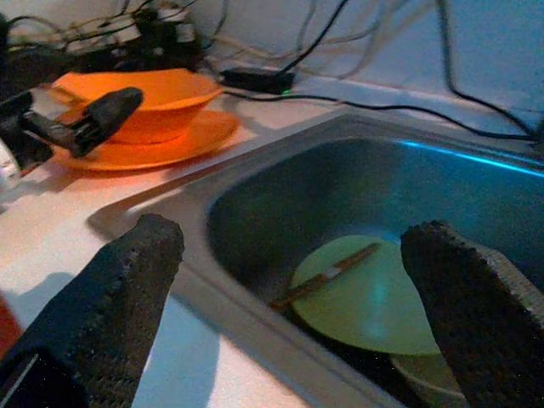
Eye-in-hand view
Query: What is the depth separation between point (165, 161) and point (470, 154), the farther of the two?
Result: approx. 0.072 m
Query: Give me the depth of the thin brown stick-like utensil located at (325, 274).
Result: approx. 0.435 m
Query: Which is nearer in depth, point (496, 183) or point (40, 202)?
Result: point (40, 202)
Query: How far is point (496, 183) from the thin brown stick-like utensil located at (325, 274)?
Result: approx. 0.231 m
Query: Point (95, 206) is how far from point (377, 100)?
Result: approx. 0.445 m
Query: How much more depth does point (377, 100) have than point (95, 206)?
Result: approx. 0.257 m
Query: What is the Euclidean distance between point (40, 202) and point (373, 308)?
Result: approx. 0.359 m
